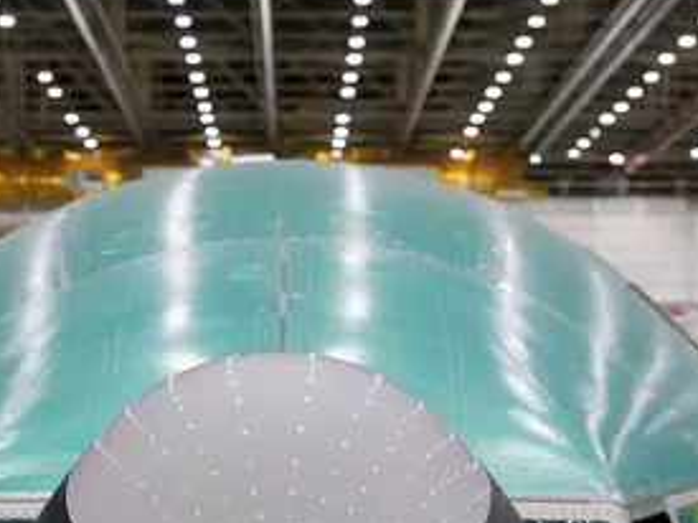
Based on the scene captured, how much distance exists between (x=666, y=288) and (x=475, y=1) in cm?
2618

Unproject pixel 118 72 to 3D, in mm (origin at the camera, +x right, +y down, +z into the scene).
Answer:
(-6445, -5278, 51699)

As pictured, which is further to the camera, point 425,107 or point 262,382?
point 425,107

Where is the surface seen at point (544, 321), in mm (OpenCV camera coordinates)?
(733, 224, 7048)

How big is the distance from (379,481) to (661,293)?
6627 centimetres

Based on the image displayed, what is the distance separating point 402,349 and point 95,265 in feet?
5.25

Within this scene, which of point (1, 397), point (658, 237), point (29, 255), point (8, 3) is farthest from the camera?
point (658, 237)

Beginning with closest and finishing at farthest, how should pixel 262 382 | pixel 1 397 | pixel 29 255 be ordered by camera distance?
pixel 262 382, pixel 1 397, pixel 29 255

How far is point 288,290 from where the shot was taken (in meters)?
6.71

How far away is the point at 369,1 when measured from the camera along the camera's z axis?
47152 mm

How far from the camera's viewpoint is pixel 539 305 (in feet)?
23.6

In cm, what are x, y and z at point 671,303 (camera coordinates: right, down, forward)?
(1164, 151, 6799)

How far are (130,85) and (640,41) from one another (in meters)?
15.8

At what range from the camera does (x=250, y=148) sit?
66213mm

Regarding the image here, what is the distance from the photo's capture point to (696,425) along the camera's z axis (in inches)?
270

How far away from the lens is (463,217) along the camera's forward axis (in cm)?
789

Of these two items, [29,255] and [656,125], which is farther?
[656,125]

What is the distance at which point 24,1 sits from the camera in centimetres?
4616

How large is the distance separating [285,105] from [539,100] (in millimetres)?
8232

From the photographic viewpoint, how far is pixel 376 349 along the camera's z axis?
6291 millimetres

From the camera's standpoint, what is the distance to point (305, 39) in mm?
52310

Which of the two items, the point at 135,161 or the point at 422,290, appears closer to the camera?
the point at 422,290

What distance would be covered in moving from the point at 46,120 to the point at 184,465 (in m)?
58.0
